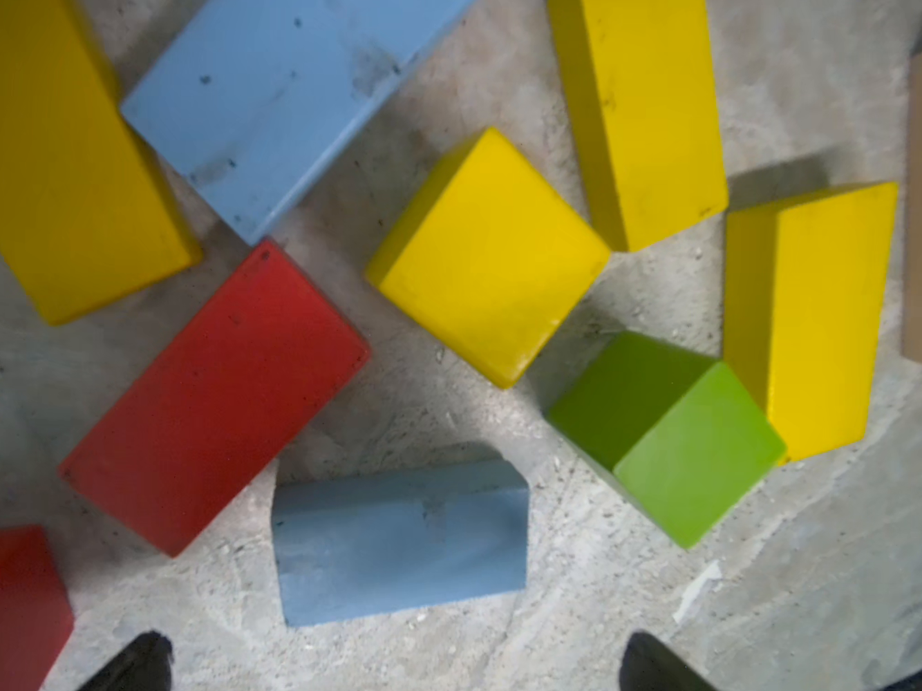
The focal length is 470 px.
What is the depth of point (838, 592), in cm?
16.0
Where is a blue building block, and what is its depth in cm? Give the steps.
Pixel: (398, 542)
Edges: (274, 553), (528, 511)
Size in the image = sqrt((528 - 274)^2 + (553 - 511)^2) = 257 px
Actual size: about 6.0 cm
Distance = focal length * actual size / size in the image = 470 * 6.0 / 257 = 11.0 cm
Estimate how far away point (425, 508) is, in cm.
10.8
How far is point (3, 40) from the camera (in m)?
0.073
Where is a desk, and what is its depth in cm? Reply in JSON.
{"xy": [815, 608], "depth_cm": 16.0}
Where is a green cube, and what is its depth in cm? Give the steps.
Pixel: (672, 436)
Edges: (616, 477), (729, 368)
Size in the image = sqrt((729 - 616)^2 + (477 - 368)^2) = 157 px
Actual size: about 3.0 cm
Distance = focal length * actual size / size in the image = 470 * 3.0 / 157 = 9.0 cm
